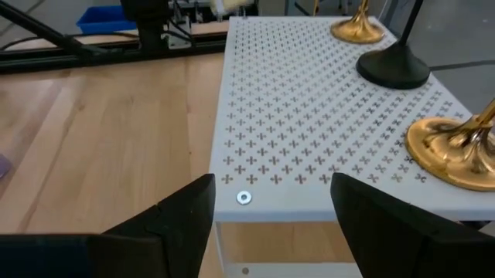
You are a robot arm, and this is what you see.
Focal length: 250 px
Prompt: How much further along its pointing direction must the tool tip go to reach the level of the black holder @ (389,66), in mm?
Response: about 153 millimeters

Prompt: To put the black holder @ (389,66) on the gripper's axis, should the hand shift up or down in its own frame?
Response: up

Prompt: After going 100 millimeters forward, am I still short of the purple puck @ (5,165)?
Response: yes

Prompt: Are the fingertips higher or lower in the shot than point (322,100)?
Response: lower

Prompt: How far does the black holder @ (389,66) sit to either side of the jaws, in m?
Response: right 0.124 meters

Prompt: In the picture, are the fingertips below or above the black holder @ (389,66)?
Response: below

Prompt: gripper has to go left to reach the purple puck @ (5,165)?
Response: yes

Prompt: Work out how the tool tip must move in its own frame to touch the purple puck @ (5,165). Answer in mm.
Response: left 342 millimeters, down 95 millimeters, forward 207 millimeters

